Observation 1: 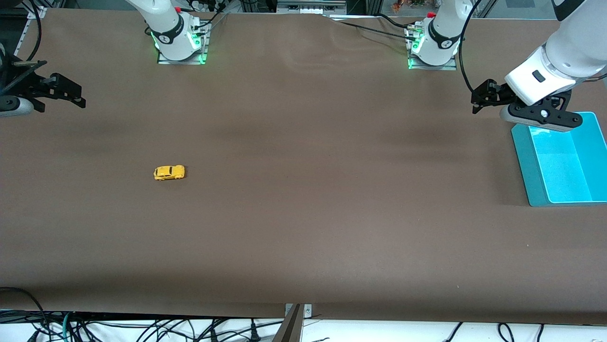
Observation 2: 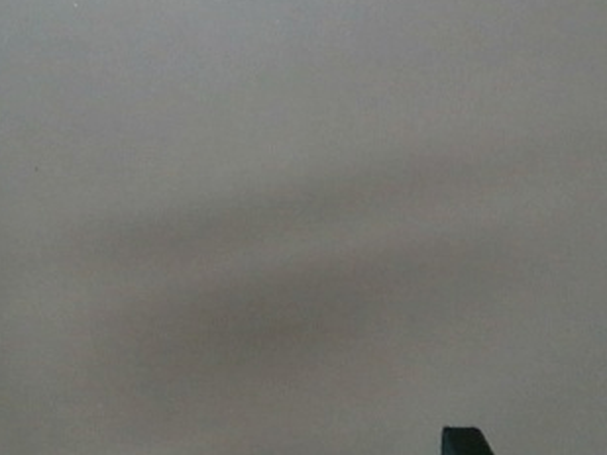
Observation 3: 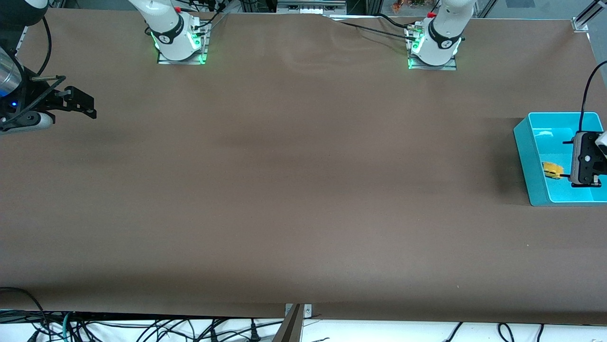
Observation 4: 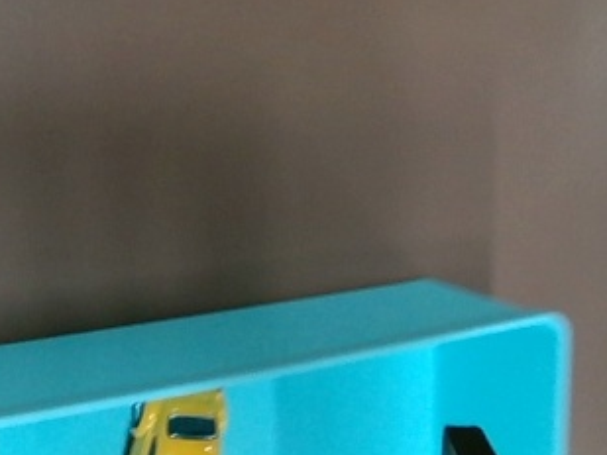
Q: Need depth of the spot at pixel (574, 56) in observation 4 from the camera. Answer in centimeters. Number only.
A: 46.6
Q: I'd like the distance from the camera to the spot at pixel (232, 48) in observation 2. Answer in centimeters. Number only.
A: 53.3
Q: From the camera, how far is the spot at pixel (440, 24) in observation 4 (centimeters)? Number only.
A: 42.3
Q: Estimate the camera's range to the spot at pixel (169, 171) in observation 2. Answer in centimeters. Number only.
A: 55.8
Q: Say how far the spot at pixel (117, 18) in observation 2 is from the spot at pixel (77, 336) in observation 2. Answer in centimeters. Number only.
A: 24.7
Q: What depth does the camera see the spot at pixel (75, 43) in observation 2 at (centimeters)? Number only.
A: 52.9
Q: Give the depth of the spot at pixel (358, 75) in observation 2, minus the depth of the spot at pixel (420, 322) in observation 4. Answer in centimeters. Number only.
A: 17.8
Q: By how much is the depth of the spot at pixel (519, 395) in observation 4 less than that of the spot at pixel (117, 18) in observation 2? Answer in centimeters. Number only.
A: 9.8
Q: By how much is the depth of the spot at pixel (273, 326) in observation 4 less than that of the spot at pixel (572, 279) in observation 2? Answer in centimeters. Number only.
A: 22.1
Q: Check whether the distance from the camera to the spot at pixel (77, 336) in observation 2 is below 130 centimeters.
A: Yes
